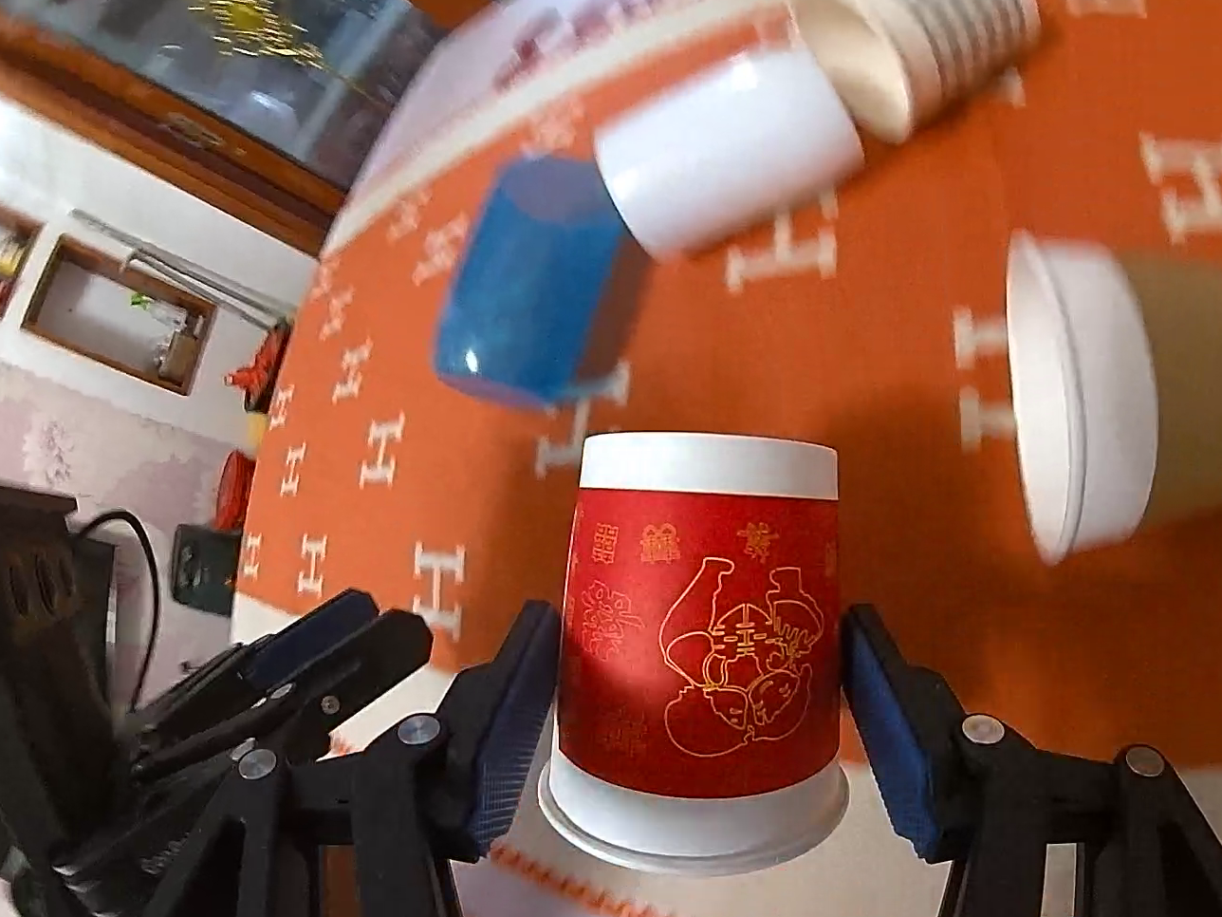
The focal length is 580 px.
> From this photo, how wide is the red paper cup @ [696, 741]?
5.1 cm
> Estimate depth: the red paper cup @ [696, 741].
8.9 cm
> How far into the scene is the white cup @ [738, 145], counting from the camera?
18.4 cm
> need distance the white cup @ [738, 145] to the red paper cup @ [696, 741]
18.7 cm
